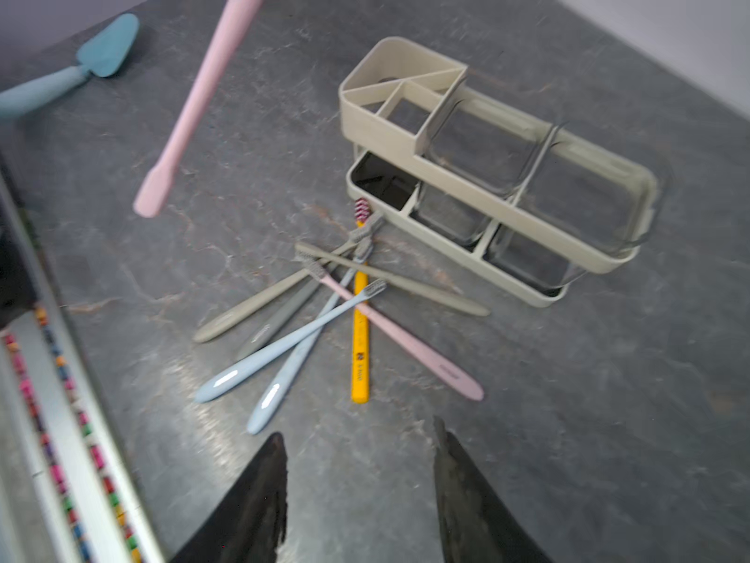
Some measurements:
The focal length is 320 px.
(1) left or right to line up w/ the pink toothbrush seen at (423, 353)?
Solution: Right
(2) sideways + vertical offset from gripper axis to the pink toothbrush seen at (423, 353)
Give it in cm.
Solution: Right 5.5 cm, then down 9.2 cm
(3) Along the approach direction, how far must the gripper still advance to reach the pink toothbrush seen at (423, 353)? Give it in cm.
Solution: 15.5 cm
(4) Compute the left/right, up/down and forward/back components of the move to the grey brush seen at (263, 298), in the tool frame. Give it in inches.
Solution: Left 3.6 in, then down 2.5 in, then forward 7.5 in
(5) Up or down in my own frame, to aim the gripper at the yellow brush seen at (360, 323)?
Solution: Down
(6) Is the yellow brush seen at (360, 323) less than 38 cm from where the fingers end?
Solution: Yep
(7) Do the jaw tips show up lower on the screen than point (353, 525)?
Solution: Nope
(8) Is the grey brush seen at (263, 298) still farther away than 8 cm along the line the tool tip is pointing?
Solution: Yep
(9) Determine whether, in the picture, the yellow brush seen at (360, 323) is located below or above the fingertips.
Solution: Above
